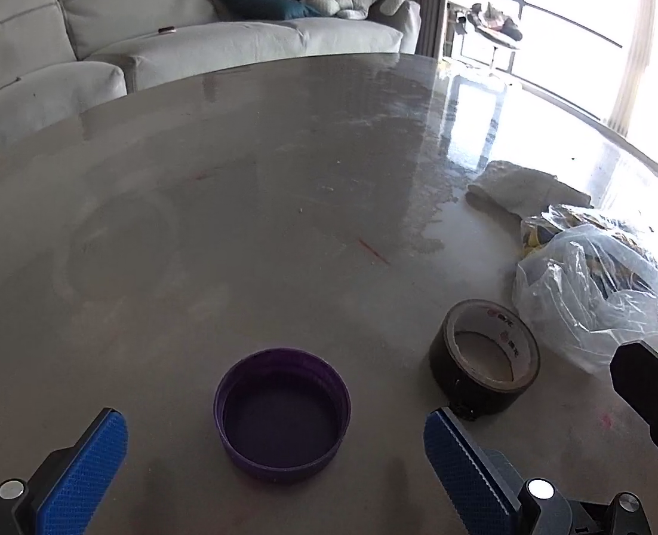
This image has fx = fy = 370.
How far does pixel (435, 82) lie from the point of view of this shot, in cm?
Around 57.2 centimetres.
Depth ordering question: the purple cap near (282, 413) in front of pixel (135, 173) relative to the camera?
Yes.
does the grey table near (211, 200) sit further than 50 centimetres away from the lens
No.
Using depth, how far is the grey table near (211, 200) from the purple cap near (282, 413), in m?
Around 0.150 metres.
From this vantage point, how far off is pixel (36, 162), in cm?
Around 27.4 centimetres.
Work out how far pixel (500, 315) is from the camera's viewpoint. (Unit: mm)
Around 154 millimetres.
